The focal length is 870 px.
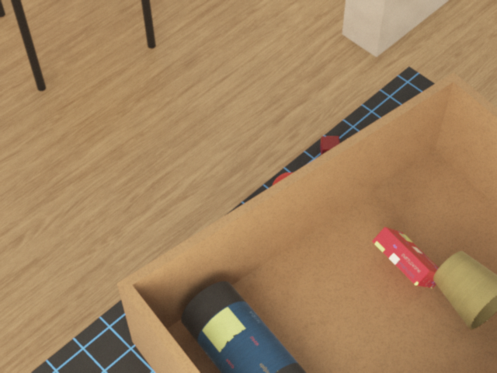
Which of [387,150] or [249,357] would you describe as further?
[387,150]

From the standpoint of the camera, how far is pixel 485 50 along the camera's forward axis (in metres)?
2.82

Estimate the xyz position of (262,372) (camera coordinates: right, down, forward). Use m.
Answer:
(0.019, 0.240, 1.128)

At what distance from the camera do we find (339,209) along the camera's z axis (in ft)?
4.47

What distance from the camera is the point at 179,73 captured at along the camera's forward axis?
9.094 feet

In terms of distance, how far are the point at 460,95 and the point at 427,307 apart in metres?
0.32

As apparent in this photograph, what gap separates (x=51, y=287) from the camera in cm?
232.3

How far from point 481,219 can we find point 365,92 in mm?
1395

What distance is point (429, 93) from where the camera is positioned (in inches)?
51.13

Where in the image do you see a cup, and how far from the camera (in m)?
[468, 288], 1.211 m

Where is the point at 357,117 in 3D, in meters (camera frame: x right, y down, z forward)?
(0.187, -0.118, 1.495)

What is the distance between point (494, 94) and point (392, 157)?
147.4 centimetres

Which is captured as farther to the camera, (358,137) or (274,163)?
(274,163)

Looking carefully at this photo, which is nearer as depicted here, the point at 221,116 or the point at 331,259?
the point at 331,259

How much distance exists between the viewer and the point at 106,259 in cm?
237.2

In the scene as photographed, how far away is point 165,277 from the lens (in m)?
1.16

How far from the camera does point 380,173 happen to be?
1.37 m

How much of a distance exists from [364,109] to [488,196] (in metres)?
0.26
